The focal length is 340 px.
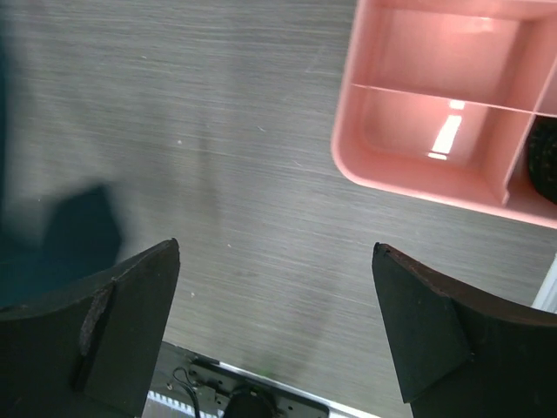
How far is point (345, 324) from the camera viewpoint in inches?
15.00

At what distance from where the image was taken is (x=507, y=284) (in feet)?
1.020

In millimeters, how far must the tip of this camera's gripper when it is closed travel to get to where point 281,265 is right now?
235

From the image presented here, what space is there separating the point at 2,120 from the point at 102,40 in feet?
0.653

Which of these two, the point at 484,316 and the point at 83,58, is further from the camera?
the point at 83,58

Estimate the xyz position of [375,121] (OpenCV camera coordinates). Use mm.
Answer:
(84, -76, 298)

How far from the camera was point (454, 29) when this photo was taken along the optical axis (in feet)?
0.849

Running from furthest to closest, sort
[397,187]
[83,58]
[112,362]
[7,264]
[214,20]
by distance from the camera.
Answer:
[7,264] > [83,58] > [214,20] > [397,187] > [112,362]

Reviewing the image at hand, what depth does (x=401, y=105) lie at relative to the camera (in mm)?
288

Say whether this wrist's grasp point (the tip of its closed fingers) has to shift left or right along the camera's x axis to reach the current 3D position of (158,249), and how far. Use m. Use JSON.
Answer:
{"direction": "left", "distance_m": 0.043}

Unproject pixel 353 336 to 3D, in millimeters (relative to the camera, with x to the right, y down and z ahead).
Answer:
(83, 144, 383)

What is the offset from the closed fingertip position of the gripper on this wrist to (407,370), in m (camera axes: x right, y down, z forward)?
(0.043, 0.033, -0.042)

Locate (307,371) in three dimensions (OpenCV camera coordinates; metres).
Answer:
(0.034, 0.201, 0.420)

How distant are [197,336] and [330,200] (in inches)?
10.60

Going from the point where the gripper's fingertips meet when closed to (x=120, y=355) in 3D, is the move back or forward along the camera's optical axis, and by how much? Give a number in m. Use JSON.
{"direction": "back", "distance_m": 0.054}

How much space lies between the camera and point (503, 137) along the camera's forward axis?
0.247 m

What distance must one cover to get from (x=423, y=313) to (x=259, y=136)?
0.269 meters

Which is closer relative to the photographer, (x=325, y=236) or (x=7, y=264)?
(x=325, y=236)

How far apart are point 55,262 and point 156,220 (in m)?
0.208

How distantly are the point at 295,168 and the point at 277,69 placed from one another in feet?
0.307

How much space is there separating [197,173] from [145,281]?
0.272 metres

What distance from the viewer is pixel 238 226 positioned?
0.380 meters

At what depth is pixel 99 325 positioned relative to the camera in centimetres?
8.4

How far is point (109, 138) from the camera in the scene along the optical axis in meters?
0.393

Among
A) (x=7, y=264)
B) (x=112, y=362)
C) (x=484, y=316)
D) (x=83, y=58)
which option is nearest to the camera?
(x=484, y=316)

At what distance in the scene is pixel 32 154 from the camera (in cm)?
43.7
